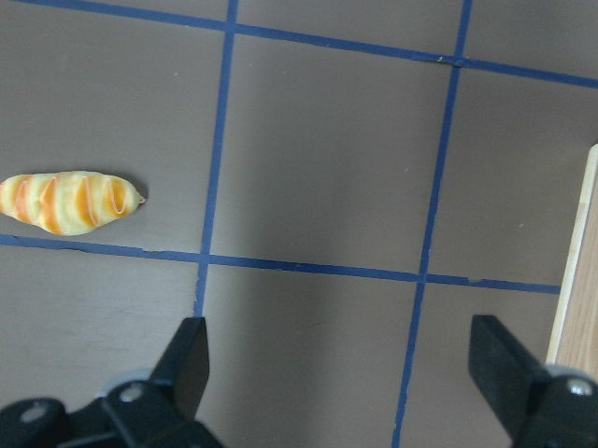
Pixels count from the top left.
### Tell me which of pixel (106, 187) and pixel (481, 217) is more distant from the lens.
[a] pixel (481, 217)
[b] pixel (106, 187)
[a]

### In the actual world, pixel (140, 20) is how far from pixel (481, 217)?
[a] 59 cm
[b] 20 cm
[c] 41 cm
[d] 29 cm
[c]

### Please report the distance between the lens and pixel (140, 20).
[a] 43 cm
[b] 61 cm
[a]

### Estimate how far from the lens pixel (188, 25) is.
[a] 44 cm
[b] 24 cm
[a]

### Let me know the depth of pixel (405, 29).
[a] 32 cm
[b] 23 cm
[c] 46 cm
[c]

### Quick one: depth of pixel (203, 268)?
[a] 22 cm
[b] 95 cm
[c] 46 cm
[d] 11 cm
[c]

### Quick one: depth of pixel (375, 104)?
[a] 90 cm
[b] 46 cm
[b]

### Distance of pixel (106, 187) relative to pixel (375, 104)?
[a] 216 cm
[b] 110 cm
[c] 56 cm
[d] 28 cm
[d]

